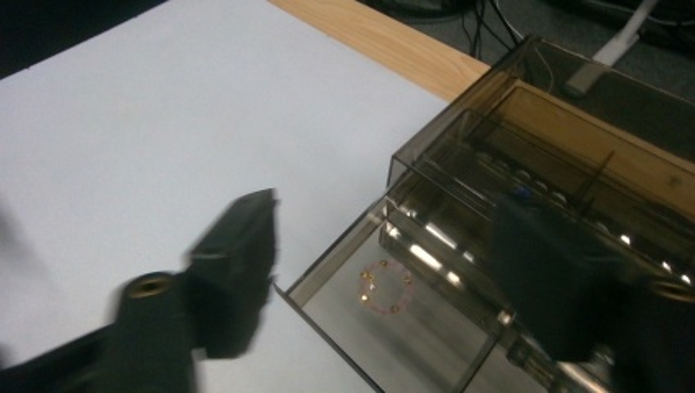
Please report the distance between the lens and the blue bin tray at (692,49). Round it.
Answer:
I can't tell, because I don't see any blue bin tray.
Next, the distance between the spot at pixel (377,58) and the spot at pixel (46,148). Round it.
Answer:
33 centimeters
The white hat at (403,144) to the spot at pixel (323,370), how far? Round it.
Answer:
I can't find the white hat in this picture.
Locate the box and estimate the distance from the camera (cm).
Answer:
(492,164), 27 centimeters
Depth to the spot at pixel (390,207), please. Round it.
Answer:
18 centimeters
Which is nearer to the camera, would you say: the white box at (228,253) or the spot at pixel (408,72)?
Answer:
I can't tell, because I don't see any white box.
